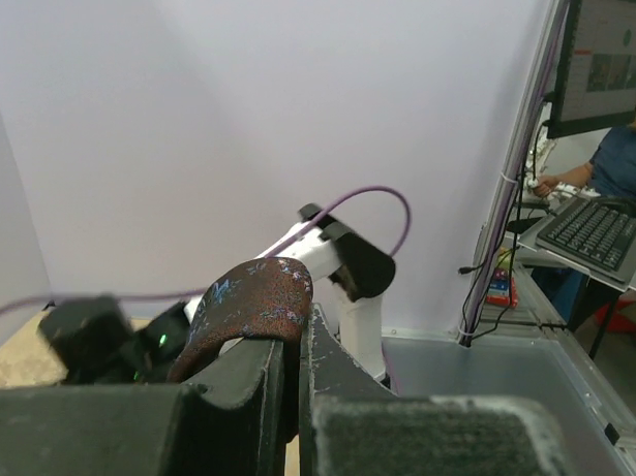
Q1. depth from camera for the surface at column 48, row 143
A1. About 33 inches.

Q2. What is the distance between the surface at column 428, row 349 and the surface at column 422, row 276, measured point to point?
A2. About 33 inches.

Q3. Please report the distance between the lens and the surface at column 422, row 276.
A3. About 36 inches.

Q4. quick q: the surface at column 103, row 160 farther from cam than the surface at column 497, row 62? Write 1 for yes and 0 for no.
A4. 1

